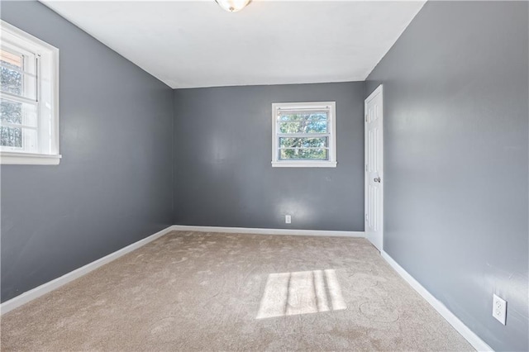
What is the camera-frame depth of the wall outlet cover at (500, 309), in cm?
123.7
